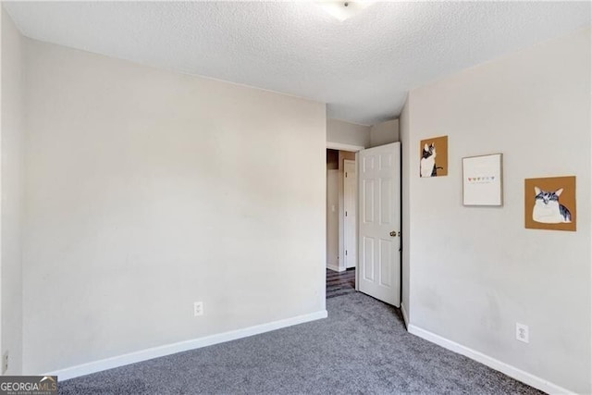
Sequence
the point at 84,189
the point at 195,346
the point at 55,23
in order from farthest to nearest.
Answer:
the point at 195,346
the point at 84,189
the point at 55,23

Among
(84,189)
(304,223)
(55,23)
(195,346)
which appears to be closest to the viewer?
(55,23)

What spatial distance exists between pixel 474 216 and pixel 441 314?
93 cm

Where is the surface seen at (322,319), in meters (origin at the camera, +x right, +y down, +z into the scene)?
(0.29, 1.33, 3.19)

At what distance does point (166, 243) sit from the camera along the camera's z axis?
2.45 metres

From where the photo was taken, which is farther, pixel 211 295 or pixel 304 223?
pixel 304 223

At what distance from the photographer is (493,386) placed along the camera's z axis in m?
2.03

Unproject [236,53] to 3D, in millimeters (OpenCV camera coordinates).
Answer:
(-450, -1087, 2195)

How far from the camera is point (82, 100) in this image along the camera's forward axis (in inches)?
85.0

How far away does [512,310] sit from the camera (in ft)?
7.06

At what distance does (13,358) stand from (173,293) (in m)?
0.99

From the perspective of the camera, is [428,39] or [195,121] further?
[195,121]

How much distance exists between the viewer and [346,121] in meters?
4.09

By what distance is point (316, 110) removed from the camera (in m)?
3.26

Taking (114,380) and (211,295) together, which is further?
(211,295)

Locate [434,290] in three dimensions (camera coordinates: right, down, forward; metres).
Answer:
(1.28, 0.86, 2.70)

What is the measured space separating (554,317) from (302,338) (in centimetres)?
192

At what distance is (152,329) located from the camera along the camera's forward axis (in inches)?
94.3

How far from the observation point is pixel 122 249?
2.29 meters

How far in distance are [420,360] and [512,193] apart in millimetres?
1493

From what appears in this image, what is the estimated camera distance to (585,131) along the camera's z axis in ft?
5.98

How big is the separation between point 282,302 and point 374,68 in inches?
93.6

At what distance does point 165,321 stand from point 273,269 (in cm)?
106
